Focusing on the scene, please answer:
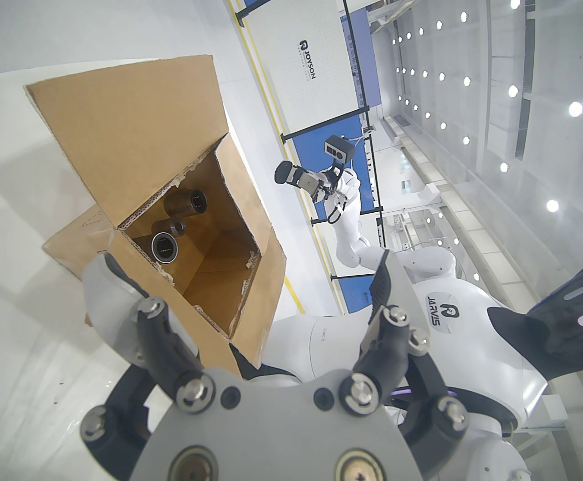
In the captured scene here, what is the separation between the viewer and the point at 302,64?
2.359m

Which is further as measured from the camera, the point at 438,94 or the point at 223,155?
the point at 438,94

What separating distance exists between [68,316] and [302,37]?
119.92 inches

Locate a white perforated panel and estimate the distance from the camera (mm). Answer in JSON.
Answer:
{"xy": [319, 59], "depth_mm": 2280}

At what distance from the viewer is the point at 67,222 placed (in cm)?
29.2

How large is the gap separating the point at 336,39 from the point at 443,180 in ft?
17.411

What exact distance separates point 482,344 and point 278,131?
3079mm

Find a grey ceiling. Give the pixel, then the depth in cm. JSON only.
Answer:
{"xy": [500, 204], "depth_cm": 435.2}

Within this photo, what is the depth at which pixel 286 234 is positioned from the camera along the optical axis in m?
2.821

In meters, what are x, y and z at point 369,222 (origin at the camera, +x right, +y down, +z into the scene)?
(1.425, -0.336, 3.405)

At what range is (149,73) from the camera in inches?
8.34

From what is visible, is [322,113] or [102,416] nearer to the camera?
[102,416]

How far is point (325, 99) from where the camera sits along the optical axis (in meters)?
2.516

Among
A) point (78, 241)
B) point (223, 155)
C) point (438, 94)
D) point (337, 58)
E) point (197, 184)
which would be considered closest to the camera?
point (78, 241)

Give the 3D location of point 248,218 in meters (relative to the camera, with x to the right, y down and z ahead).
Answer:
(-0.058, -0.050, 0.421)

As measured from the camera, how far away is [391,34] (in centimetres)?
535.8

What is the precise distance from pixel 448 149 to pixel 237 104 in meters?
6.062

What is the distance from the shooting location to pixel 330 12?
2.019 metres

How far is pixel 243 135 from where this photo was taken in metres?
2.113
